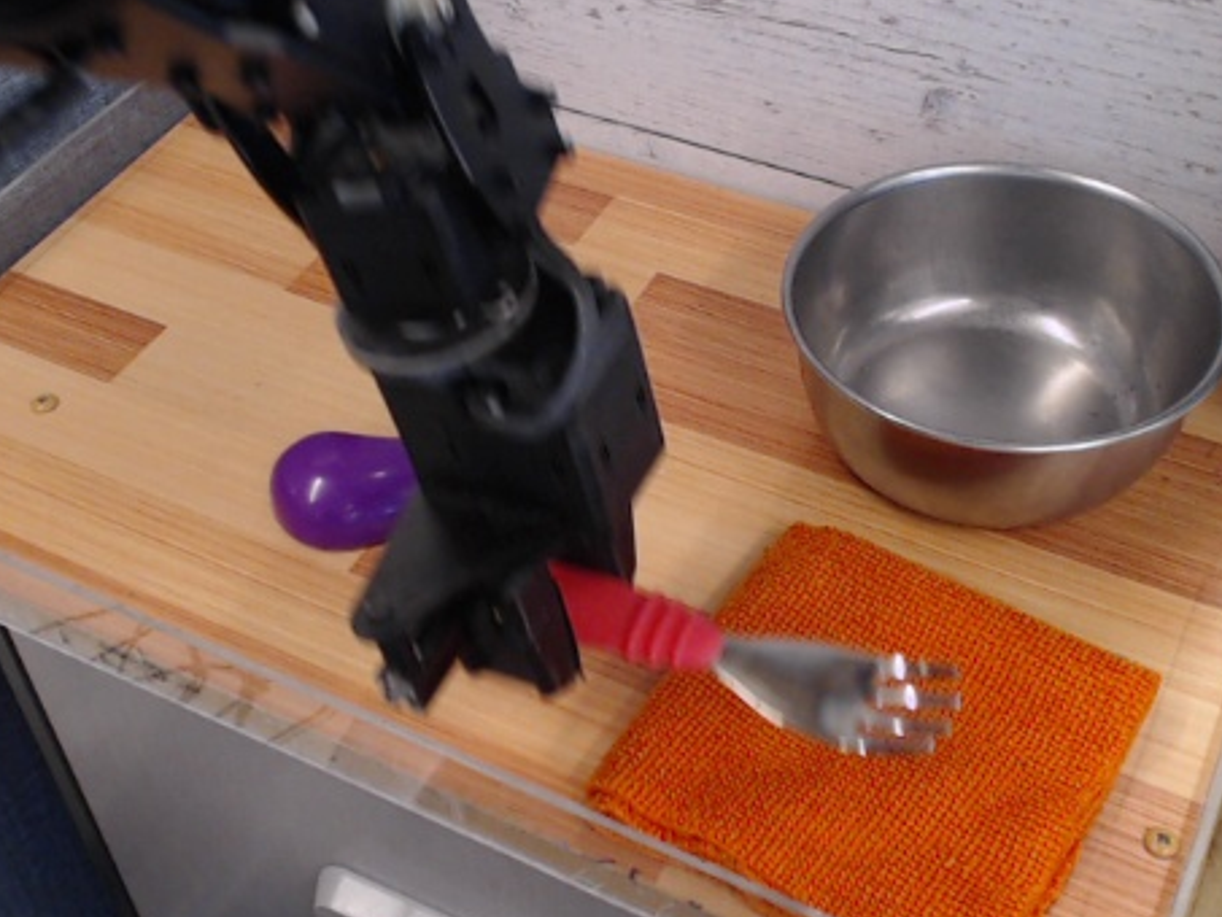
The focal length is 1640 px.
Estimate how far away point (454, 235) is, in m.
0.293
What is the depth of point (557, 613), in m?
0.360
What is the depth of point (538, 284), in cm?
31.2
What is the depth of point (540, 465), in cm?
31.9
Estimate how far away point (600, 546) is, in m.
0.390
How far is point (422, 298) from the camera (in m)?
0.302
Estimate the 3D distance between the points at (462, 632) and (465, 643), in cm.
0.3
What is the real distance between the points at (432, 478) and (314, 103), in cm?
8.1
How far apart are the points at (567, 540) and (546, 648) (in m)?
0.042
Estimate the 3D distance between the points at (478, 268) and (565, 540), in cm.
10.8
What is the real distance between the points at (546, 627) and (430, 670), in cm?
3.3
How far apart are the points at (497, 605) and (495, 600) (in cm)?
0.2
